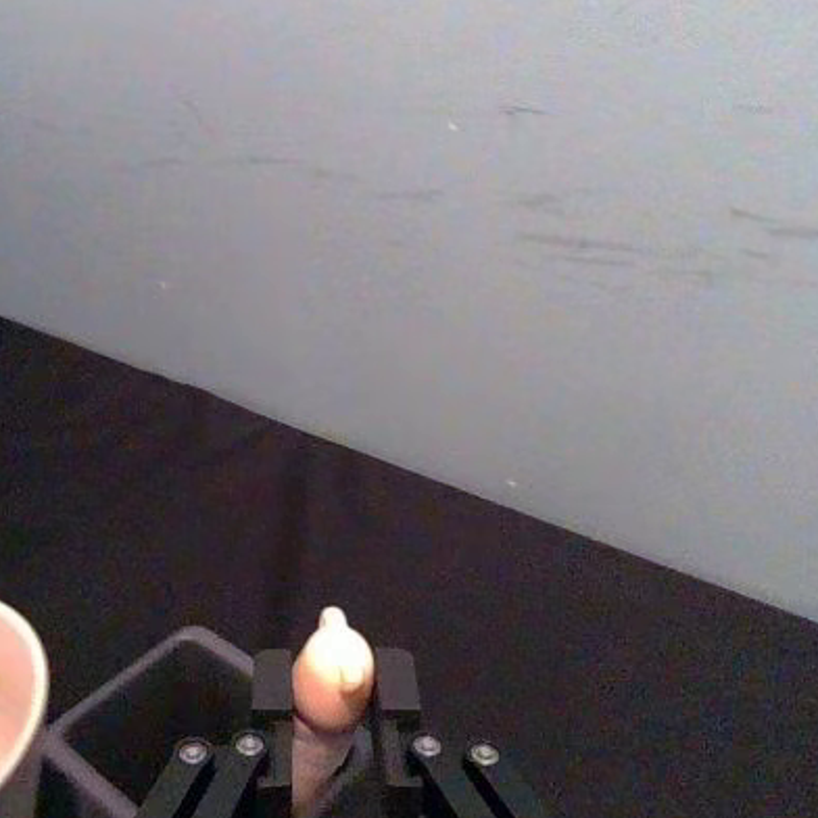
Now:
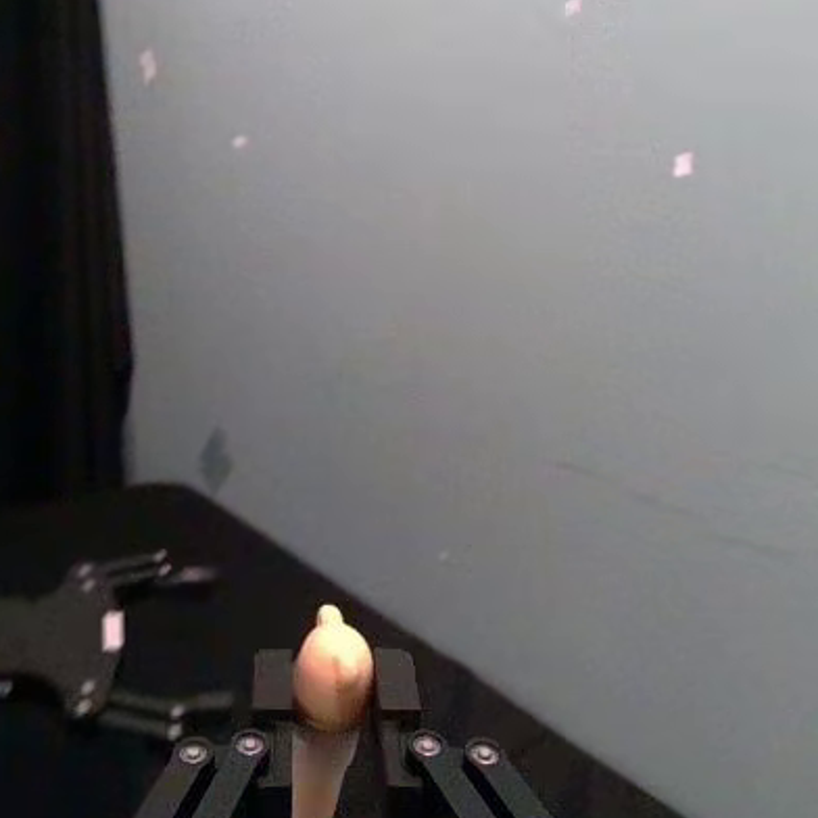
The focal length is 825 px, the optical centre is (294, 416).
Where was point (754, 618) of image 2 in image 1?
[416, 263]
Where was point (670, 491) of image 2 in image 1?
[335, 158]
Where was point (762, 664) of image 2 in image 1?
[427, 304]
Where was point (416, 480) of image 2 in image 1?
[124, 215]
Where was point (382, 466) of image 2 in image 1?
[93, 209]
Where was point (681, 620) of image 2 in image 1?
[362, 284]
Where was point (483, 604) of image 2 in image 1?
[204, 323]
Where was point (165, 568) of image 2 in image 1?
out of view
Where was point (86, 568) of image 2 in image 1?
out of view
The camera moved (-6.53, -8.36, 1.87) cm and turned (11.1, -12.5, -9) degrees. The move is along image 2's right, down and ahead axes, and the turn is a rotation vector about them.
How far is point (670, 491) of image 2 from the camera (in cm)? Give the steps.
Same point in image 1: (335, 158)
Lens distortion: small
With the camera's turn undone = (335, 158) rotated by (-11.1, 12.5, 9) degrees = (543, 342)
Shift in y = 342 - 491 = -149 px
Pixels from centre = 342 - 416 = -74 px
Depth = (focal length * move down - pixels from centre * move ahead) / shift = (825 * (-8.36) - (-74) * 1.87) / (-149) = (-6897 - (-138.38)) / (-149) = -6758.62 / (-149) = 45.4 cm
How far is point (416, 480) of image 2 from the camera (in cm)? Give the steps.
Same point in image 1: (124, 215)
Lens distortion: small
With the camera's turn undone = (124, 215) rotated by (-11.1, 12.5, 9) degrees = (328, 372)
Shift in y = 372 - 480 = -108 px
Pixels from centre = 372 - 416 = -44 px
Depth = (focal length * move down - pixels from centre * move ahead) / shift = (825 * (-8.36) - (-44) * 1.87) / (-108) = (-6897 - (-82.28)) / (-108) = -6814.72 / (-108) = 63.1 cm
